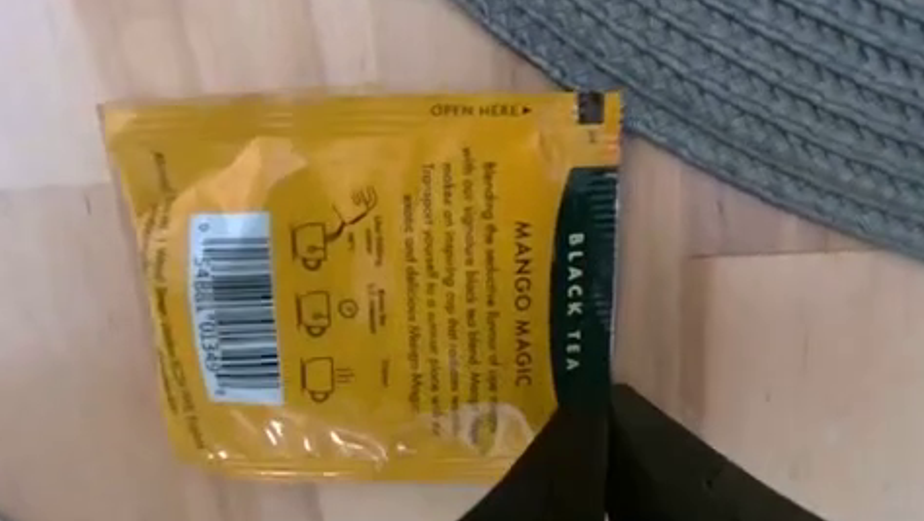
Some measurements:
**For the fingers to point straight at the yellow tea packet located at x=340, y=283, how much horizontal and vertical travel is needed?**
left by 1.6 inches, up by 1.0 inches

